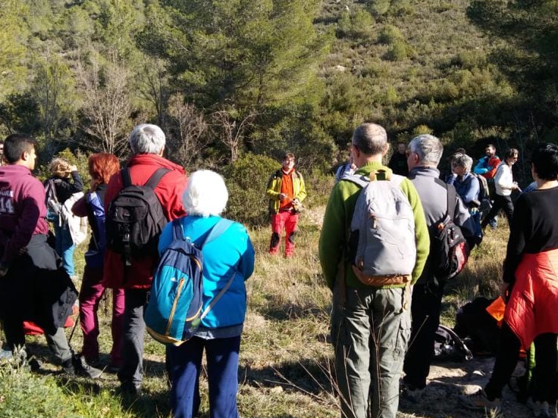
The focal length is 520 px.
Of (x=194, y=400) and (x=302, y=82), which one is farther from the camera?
(x=302, y=82)

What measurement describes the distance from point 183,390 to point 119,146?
19.0 m

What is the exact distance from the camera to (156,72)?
2256 centimetres

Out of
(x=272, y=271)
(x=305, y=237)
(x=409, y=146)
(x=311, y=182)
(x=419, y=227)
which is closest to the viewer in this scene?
(x=419, y=227)

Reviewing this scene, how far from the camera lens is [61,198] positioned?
518 cm

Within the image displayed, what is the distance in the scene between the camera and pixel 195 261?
9.19 feet

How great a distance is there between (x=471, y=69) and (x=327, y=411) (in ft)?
81.4

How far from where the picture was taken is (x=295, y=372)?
13.7 feet

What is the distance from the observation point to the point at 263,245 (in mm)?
8726

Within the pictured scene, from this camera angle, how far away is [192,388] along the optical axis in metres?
3.08

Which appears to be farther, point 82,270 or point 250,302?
point 82,270

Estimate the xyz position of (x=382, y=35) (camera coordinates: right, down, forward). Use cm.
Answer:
(687, -1148, 3412)

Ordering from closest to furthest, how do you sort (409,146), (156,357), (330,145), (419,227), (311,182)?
(419,227) → (409,146) → (156,357) → (311,182) → (330,145)

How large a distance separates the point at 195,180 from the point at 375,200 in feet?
3.24

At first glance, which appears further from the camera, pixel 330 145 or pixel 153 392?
pixel 330 145

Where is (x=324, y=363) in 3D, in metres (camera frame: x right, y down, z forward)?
(0.38, 1.27, 4.27)

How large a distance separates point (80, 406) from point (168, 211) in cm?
129

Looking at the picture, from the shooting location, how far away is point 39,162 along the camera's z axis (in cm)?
2180

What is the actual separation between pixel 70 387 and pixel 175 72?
60.8 feet

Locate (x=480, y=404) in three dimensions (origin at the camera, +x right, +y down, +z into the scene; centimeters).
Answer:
(137, 133, 346)

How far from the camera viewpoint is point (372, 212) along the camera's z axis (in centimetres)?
268

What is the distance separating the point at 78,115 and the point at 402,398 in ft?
77.8

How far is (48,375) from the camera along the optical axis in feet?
12.5
